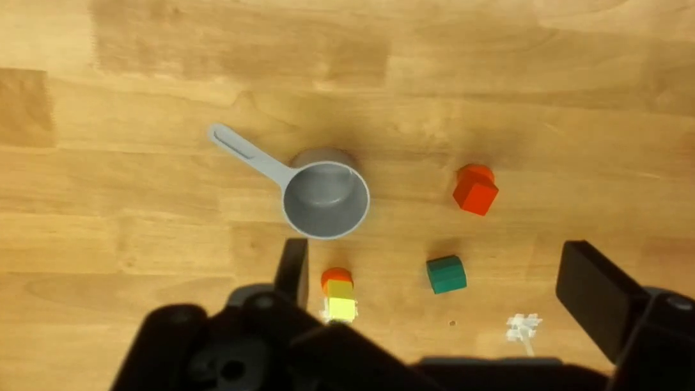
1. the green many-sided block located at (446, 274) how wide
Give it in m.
It measures about 0.043 meters.
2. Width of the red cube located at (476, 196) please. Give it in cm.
I'd estimate 4.5 centimeters.
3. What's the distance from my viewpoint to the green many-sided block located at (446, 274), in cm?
Estimated at 54.6 centimeters.
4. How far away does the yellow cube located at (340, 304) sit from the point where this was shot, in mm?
Around 520 millimeters.
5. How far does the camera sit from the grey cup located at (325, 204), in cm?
Somewhere near 51.9 centimeters.
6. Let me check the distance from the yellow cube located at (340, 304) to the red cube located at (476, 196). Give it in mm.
About 188 millimeters.
